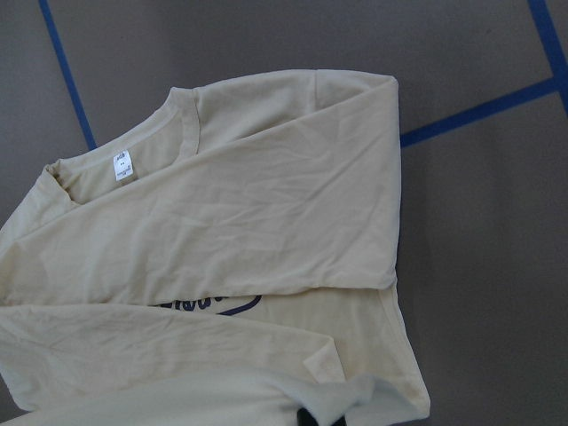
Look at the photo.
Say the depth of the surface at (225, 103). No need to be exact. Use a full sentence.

The surface at (225, 103) has a depth from the camera of 14 inches.

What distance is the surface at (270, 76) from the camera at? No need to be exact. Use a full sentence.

From the viewpoint of this photo, the surface at (270, 76) is 14 inches away.

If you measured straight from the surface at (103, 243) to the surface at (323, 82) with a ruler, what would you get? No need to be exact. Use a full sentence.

The actual distance between the surface at (103, 243) and the surface at (323, 82) is close to 10 inches.

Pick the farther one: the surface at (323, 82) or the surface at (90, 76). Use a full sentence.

As for the surface at (323, 82) and the surface at (90, 76), the farther away is the surface at (90, 76).

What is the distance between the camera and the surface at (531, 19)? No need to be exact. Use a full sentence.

Looking through the camera, the surface at (531, 19) is about 11 inches away.

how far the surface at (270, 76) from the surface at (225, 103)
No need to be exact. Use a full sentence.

The 3D distance between the surface at (270, 76) and the surface at (225, 103) comes to 2 inches.

